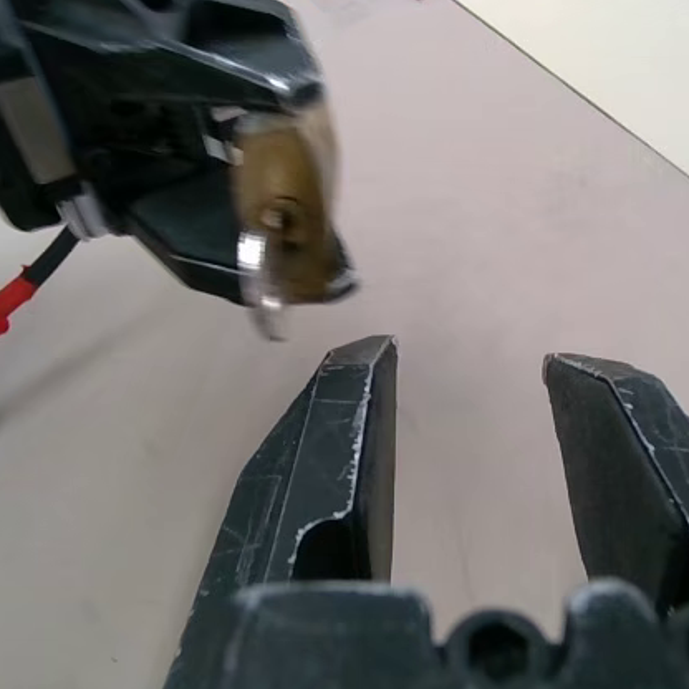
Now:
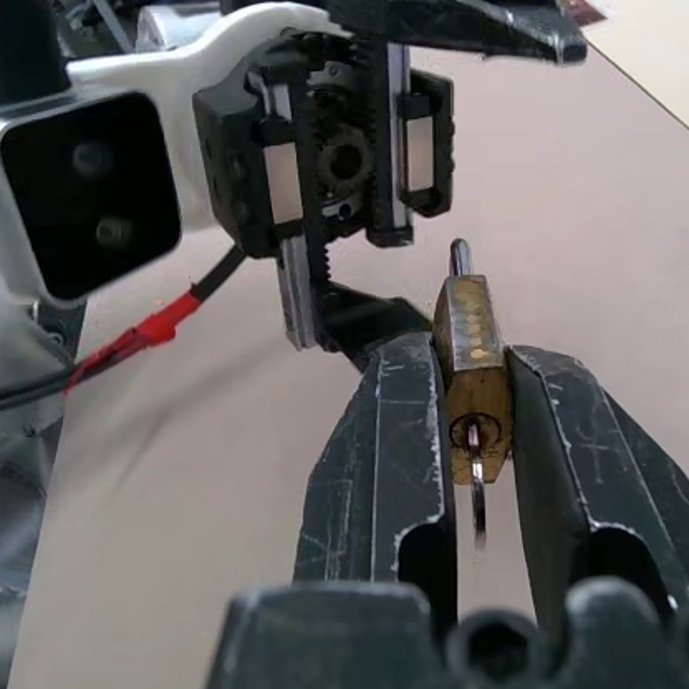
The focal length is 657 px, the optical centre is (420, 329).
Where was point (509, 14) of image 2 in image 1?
moved
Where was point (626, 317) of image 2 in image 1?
[506, 264]
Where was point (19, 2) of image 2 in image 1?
out of view
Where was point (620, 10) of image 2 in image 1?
out of view
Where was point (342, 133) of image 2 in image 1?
moved
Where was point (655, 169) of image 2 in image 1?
[526, 119]
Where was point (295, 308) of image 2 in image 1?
moved
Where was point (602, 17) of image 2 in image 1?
out of view
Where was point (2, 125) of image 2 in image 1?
out of view
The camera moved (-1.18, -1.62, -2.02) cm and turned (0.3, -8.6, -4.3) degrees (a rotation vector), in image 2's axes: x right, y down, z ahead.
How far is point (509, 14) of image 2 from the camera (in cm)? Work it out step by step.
Match in image 1: it moved, so can't triangulate
Depth by eye ≈ 12.4 cm
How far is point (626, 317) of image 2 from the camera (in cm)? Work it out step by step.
Match in image 1: (506, 264)
Lens distortion: small
Without the rotation = (506, 264) rotated by (-0.3, 8.6, 4.3) degrees = (614, 276)
Shift in y = 276 − 317 = -41 px
Pixels from centre = 276 − 329 = -53 px
Depth = (focal length × move down − pixels from centre × move ahead) ÷ shift = (657 × (-1.62) − (-53) × (-2.02)) ÷ (-41) = (-1064.34 − 107.06) ÷ (-41) = -1171.4 ÷ (-41) = 28.6 cm
